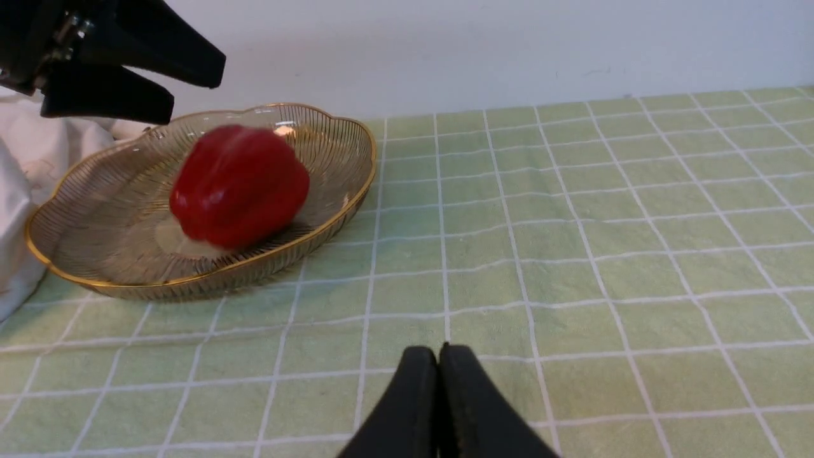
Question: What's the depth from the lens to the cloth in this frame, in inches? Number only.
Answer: 16.1

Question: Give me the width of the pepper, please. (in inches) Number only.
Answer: 3.6

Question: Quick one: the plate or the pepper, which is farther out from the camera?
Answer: plate

